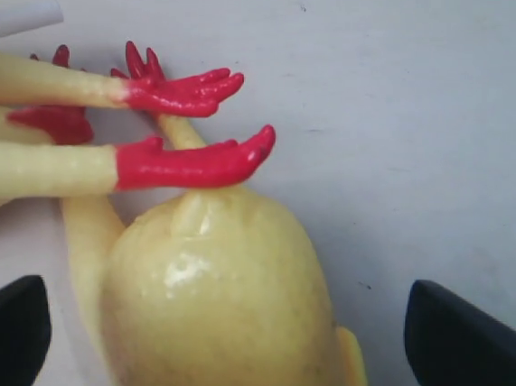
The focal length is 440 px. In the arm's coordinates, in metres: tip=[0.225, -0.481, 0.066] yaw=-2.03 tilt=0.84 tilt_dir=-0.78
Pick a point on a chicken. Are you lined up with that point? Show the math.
Chicken: pixel (213, 329)
Going straight down, the gripper lands at: (218, 314)
Offset right in the image ≈ 0.000 m
Offset up in the image ≈ -0.004 m
Image right, in the arm's axes = (cos(yaw), sin(yaw)) = (cos(-2.03), sin(-2.03)) = (-0.443, -0.896)
Image up, in the arm's axes = (-sin(yaw), cos(yaw)) = (0.896, -0.443)
Move = offset right · image right + offset up · image up = 0.000 · (-0.443, -0.896) + (-0.004) · (0.896, -0.443) = (-0.004, 0.002) m
Goal = tip + move = (0.225, -0.481) + (-0.004, 0.002) = (0.221, -0.479) m
Length of the move = √((-0.004)² + 0.002²) = 0.004 m
Lined up (within 0.02 m)? 0.004 < 0.02, so yes
